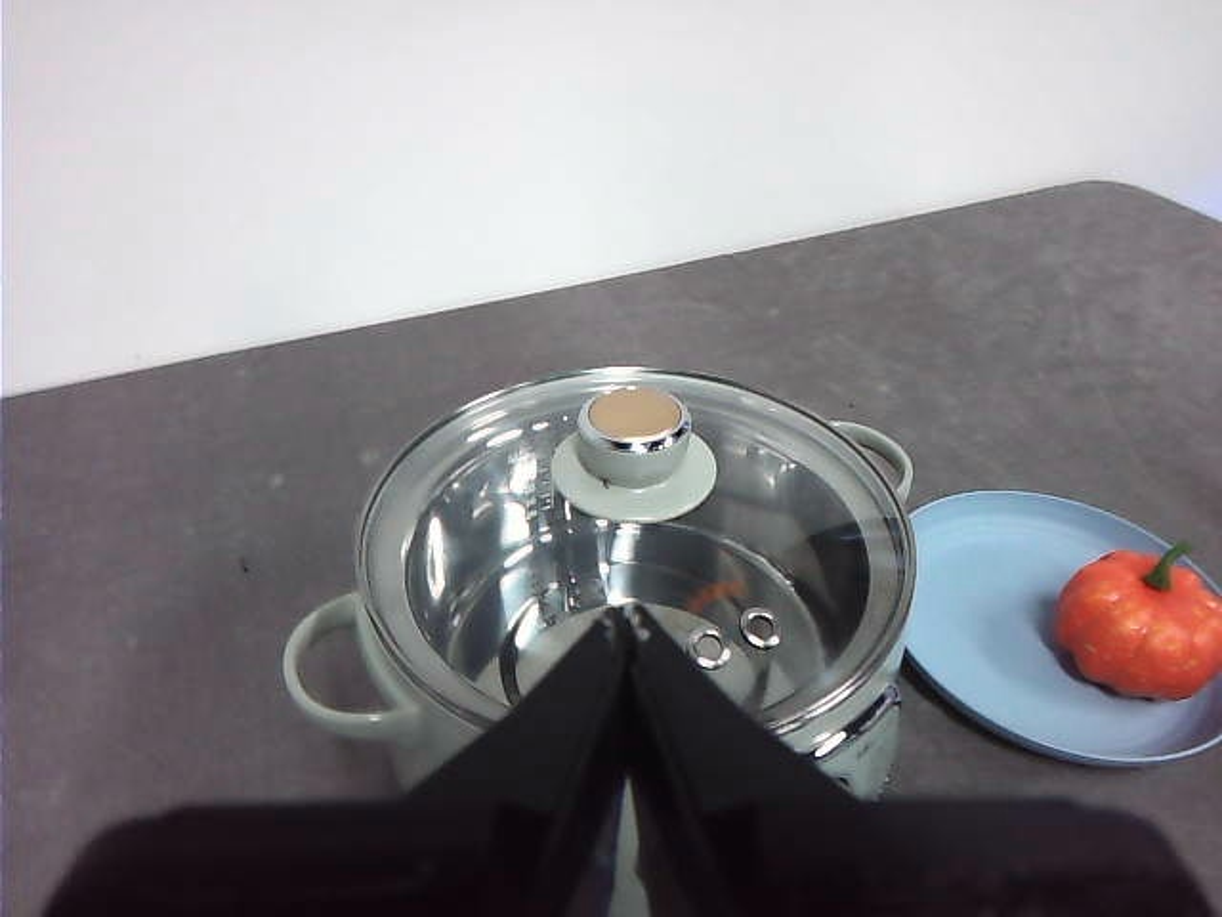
- x, y, z in m of the lid relative to the camera (x forward, y left, z up)?
= [0.347, -0.027, -0.015]
- Measured from the camera, what are the coordinates of the round knob along x forward, y left, z up? Please use m.
= [0.336, -0.004, 0.011]
